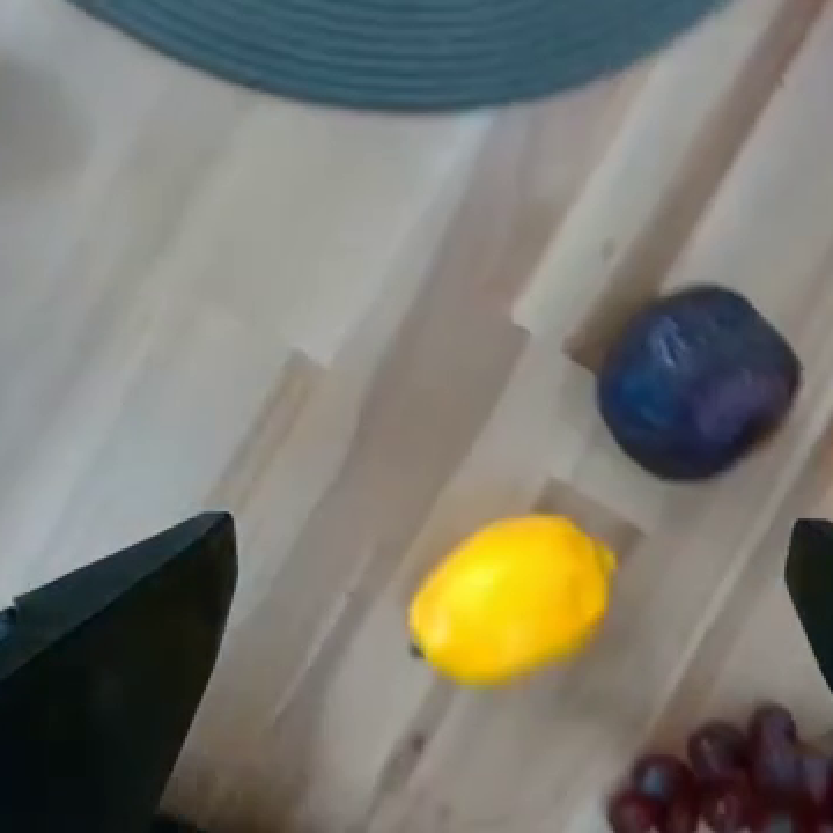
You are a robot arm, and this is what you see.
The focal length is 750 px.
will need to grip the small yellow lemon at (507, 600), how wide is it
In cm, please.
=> Roughly 6 centimeters.
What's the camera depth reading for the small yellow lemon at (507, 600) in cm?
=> Roughly 23 centimeters.
